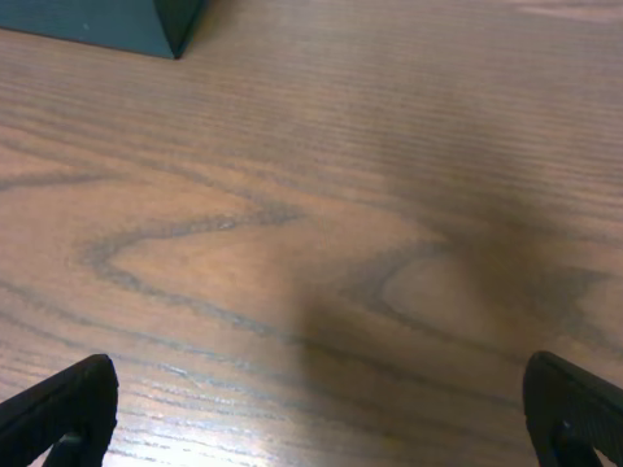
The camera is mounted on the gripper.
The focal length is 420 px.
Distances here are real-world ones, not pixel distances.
* **distance from the spot at <209, 86> to the spot at <447, 170>:** 15.1 cm
* **the spot at <514, 344> camera depth:** 19.7 cm
* **direct distance the spot at <296, 363>–the spot at <514, 344>:** 10.3 cm
* **depth margin the spot at <209, 86> over the spot at <296, 363>:** 6.2 cm
* **the spot at <351, 392> depth:** 19.1 cm
